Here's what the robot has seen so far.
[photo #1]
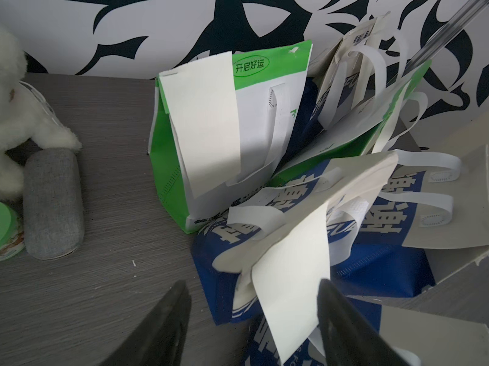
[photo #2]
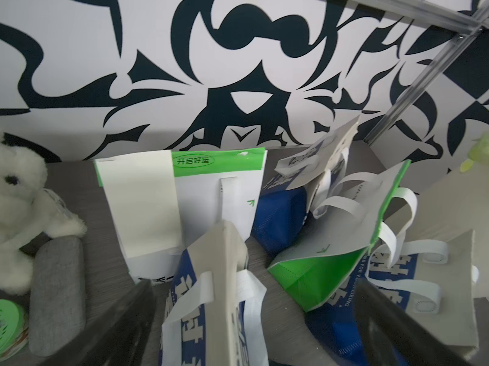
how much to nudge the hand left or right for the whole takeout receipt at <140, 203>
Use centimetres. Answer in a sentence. Measured left/right from the fingertips, the whole takeout receipt at <140, 203> sits 12.8 cm left.
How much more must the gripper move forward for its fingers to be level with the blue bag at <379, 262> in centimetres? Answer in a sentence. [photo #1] Ignoring sideways offset, the blue bag at <379, 262> is ahead of the fingertips along the tool axis by 15.8 cm.
